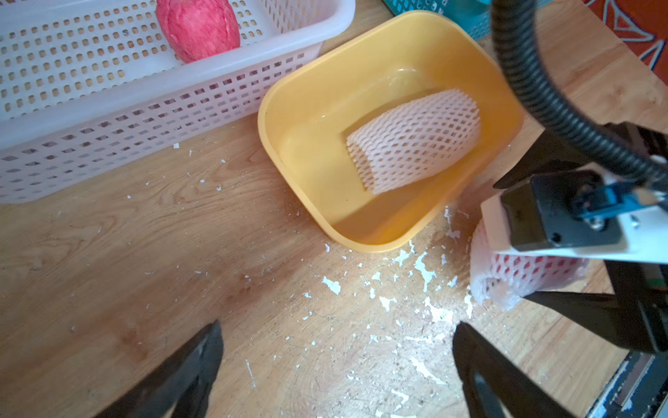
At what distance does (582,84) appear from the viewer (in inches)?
13.93

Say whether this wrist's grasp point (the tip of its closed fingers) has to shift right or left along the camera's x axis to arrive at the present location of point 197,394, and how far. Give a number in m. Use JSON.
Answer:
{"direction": "left", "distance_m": 0.049}

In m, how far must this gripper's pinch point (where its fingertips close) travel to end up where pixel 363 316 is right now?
0.133

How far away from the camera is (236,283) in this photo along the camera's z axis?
0.687ft

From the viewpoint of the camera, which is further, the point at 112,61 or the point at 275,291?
the point at 112,61

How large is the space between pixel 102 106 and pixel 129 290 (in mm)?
143

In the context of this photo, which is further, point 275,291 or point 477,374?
point 275,291

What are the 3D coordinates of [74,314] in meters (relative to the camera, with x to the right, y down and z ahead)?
(-0.210, 0.084, 0.186)

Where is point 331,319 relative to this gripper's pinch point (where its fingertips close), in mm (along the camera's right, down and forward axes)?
(-6, 49, 118)

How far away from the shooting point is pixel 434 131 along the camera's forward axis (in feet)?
0.739

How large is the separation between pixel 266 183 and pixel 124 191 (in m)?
0.129

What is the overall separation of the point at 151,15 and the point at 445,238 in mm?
407

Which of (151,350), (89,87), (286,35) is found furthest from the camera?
(89,87)

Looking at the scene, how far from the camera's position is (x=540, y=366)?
0.228 metres

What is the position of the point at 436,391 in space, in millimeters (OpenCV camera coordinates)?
(88, 158, 209)

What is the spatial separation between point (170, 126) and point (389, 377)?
0.913 feet

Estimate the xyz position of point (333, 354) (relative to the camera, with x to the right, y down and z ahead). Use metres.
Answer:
(-0.004, 0.125, 0.205)

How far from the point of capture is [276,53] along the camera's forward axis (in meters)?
0.159

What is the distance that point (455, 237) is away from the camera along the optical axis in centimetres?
25.3

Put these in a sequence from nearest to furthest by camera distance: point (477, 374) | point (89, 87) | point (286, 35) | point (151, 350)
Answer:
point (477, 374) < point (286, 35) < point (151, 350) < point (89, 87)

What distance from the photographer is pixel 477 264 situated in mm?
198

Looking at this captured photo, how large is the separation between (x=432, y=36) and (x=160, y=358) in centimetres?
39.0

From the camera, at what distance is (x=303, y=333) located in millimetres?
206

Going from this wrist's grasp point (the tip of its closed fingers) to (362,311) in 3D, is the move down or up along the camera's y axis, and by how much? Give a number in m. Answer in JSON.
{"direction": "down", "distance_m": 0.045}

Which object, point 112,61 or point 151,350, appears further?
point 112,61

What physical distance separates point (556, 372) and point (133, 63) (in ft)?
1.719

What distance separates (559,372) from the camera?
229mm
